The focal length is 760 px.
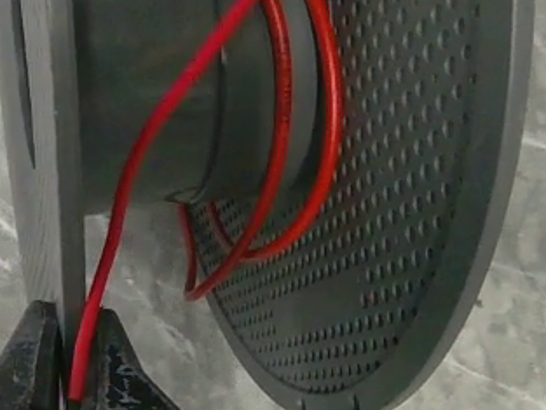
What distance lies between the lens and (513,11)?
12.9 centimetres

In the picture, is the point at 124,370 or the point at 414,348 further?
the point at 414,348

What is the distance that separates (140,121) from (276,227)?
0.162 feet

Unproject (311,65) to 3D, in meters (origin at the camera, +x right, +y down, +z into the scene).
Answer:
(0.008, -0.031, 0.173)

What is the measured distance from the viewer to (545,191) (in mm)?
263

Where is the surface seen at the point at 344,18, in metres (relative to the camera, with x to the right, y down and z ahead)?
(0.014, -0.039, 0.165)

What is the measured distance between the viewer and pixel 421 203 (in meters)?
0.154

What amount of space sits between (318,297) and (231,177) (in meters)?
0.036

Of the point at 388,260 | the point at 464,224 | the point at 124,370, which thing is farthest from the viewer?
the point at 388,260

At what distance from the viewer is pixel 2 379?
0.095 m

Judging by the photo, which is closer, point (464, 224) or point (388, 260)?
point (464, 224)

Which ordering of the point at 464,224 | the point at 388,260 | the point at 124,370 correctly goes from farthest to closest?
the point at 388,260, the point at 464,224, the point at 124,370

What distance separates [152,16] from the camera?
16.6 centimetres

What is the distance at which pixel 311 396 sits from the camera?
0.196 metres

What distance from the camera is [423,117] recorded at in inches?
5.86

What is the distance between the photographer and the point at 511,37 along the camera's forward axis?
0.426 feet

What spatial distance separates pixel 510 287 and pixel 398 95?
0.415 ft

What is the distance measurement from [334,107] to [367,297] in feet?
0.138

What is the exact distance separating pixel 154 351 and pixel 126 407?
198 mm

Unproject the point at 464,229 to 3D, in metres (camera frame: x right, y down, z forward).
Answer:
(0.033, 0.004, 0.143)

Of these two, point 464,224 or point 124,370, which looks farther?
point 464,224

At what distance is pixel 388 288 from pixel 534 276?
109mm

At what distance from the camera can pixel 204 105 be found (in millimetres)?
176
